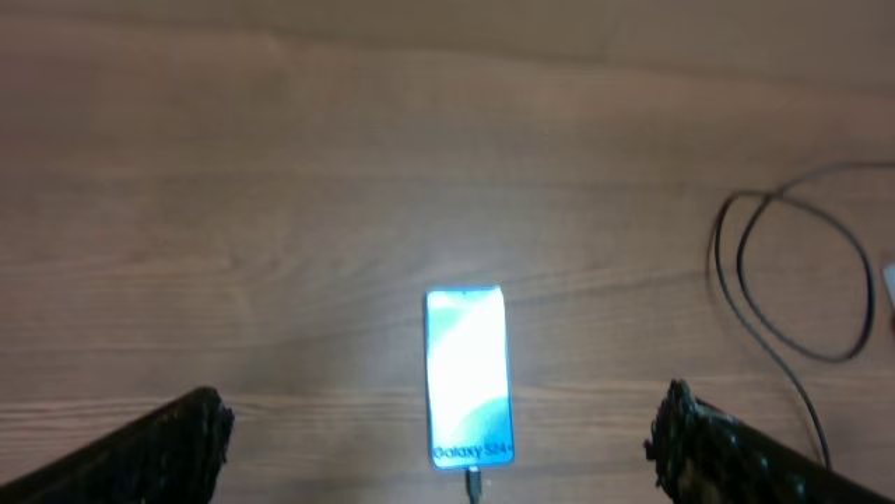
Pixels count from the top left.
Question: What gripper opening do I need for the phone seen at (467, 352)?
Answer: Approximately 7.5 centimeters.

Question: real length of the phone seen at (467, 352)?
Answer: Approximately 15.9 centimeters.

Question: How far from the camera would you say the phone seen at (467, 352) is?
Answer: Approximately 42.2 centimeters.

